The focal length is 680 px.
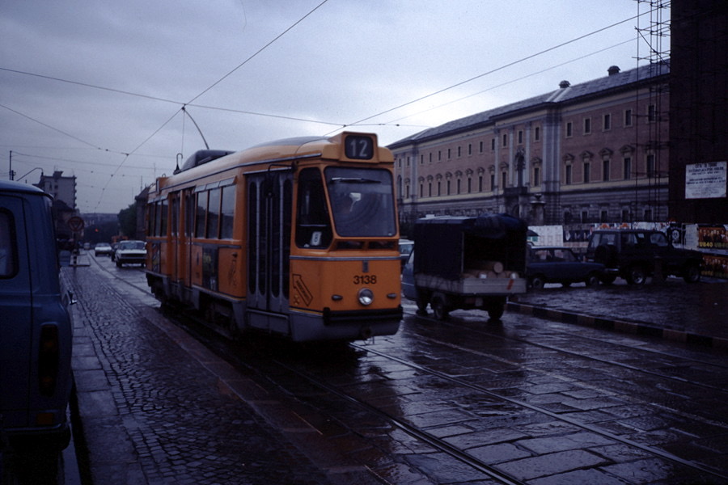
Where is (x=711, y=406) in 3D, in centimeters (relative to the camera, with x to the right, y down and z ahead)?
(348, 165, 686)

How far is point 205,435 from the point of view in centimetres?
579

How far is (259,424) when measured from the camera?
6.07m

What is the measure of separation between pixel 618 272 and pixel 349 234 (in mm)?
18771

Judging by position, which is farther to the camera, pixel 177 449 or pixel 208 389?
pixel 208 389

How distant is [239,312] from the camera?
9609 mm

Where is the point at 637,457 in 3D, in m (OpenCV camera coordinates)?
(2.11, 1.65, 5.27)

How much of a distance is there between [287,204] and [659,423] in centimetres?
498

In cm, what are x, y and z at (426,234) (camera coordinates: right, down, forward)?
(138, -19, 1506)

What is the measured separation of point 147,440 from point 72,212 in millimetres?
79507

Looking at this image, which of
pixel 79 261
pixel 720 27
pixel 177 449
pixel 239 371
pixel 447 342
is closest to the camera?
pixel 177 449

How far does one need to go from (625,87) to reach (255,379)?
52.2 meters

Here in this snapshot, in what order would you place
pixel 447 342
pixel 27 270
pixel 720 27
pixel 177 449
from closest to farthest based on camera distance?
pixel 27 270
pixel 177 449
pixel 447 342
pixel 720 27

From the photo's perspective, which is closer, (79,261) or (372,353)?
(372,353)

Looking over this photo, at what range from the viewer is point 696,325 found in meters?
13.0

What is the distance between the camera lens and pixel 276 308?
8.95 metres

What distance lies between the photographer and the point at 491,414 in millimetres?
6520

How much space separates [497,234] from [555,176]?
51.0m

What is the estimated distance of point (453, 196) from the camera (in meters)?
77.6

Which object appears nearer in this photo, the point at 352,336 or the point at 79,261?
the point at 352,336

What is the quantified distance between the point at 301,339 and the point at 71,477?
3.85 m

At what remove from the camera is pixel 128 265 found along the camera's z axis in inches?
1619

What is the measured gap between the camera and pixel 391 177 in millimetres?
8836
